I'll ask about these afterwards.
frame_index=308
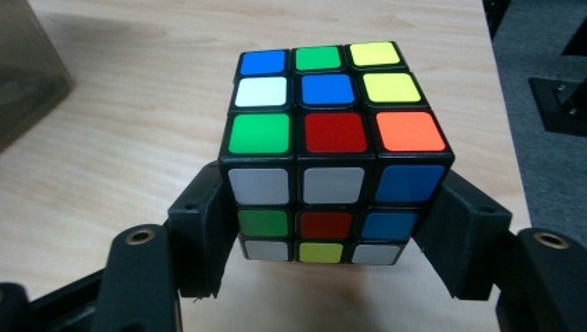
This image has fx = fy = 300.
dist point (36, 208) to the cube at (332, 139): 7 inches
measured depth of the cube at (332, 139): 3 inches
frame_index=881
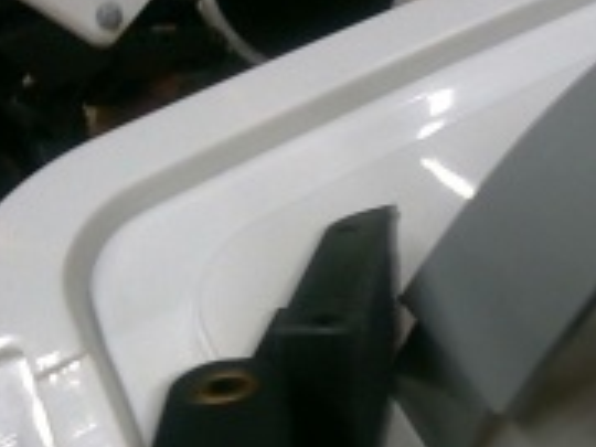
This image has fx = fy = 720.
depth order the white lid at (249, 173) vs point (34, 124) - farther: point (34, 124)
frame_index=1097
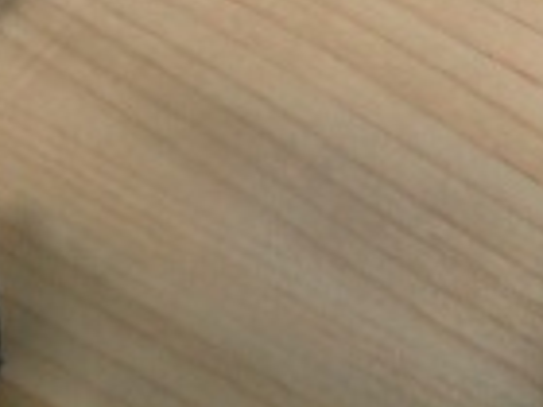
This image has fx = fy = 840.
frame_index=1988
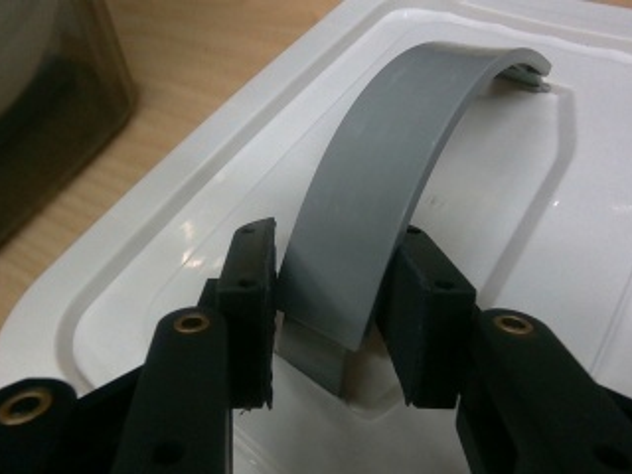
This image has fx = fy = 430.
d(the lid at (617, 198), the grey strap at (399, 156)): 4 inches
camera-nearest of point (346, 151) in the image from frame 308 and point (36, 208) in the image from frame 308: point (346, 151) in the image from frame 308
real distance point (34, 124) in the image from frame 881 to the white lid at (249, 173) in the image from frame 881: 4 inches
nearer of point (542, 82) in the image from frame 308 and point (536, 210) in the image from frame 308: point (536, 210) in the image from frame 308
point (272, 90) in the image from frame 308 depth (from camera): 3 inches
